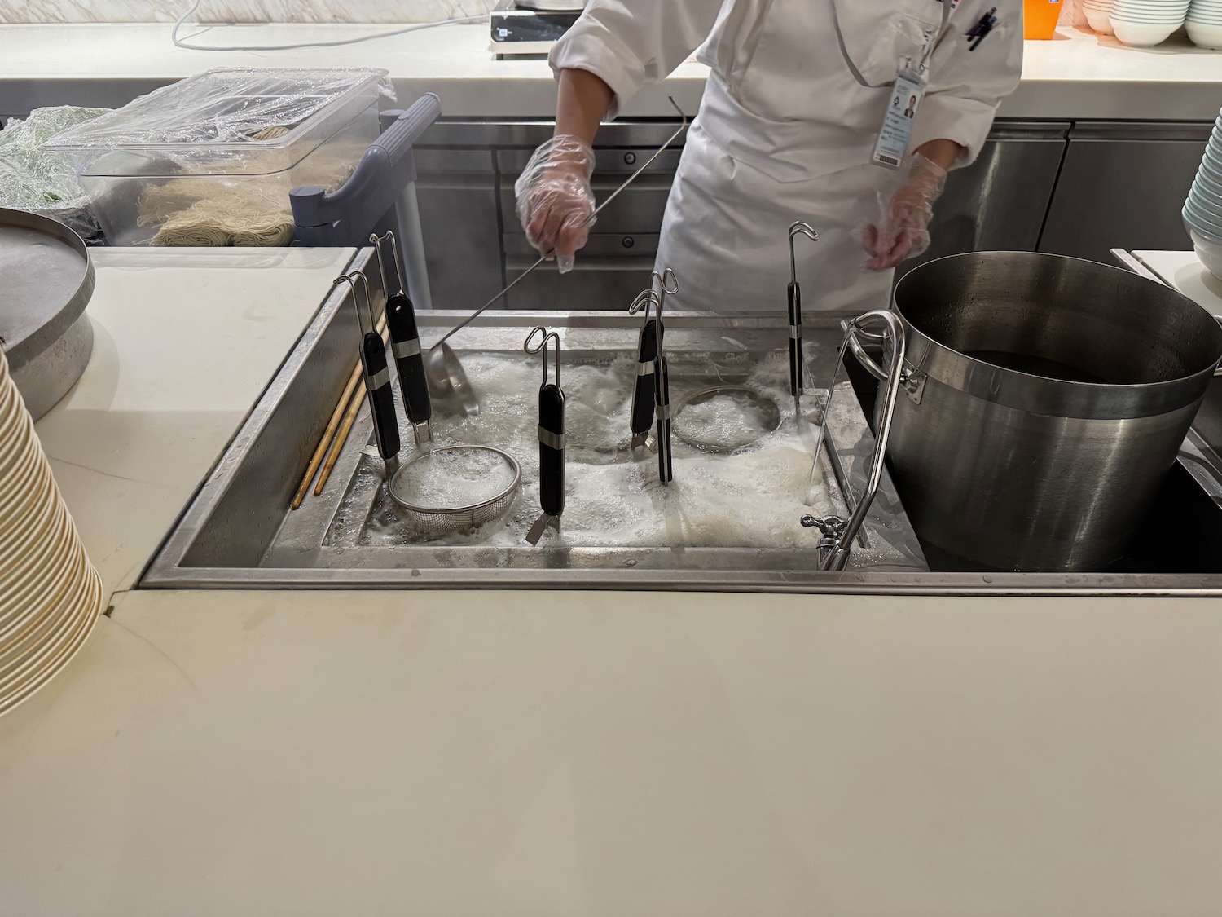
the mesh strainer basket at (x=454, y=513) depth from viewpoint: 1.14 m.
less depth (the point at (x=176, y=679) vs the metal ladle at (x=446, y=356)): The point at (x=176, y=679).
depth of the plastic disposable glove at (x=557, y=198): 1.44 m.
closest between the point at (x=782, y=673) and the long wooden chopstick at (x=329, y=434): The point at (x=782, y=673).
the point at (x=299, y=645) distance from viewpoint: 0.92 m.
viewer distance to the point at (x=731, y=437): 1.31 m.
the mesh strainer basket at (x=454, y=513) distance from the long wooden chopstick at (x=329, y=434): 0.23 m.
